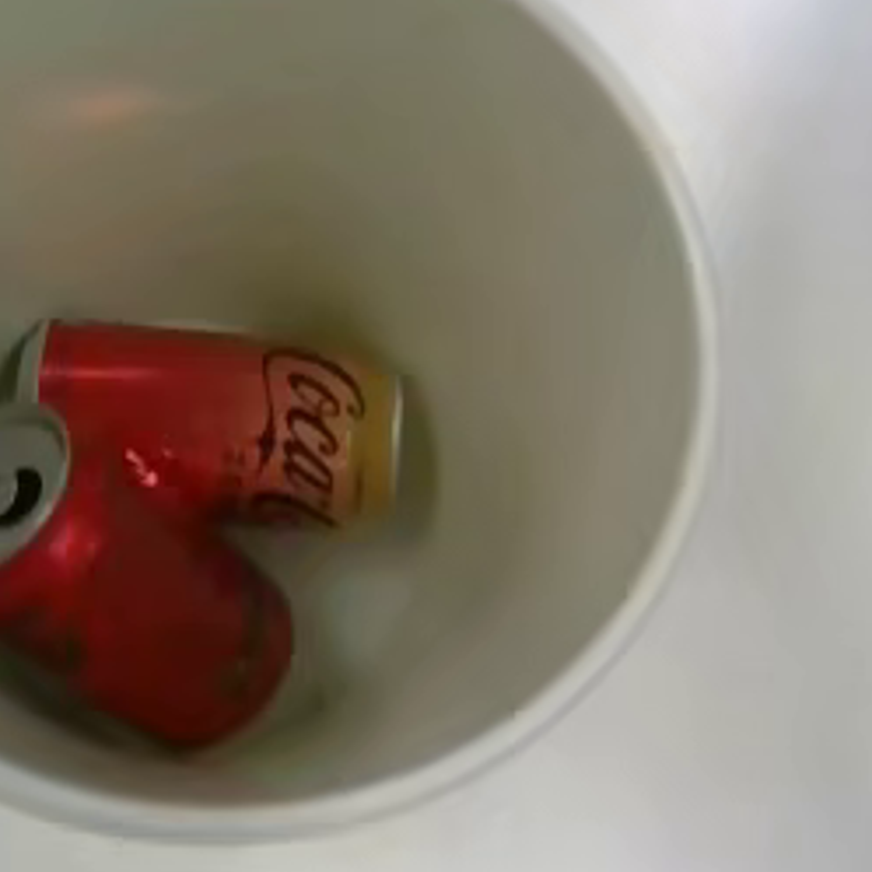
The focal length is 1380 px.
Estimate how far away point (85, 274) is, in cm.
42.5
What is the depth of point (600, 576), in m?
0.302
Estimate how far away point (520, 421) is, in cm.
40.7
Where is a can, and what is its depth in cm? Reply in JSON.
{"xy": [40, 541], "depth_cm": 33.1}
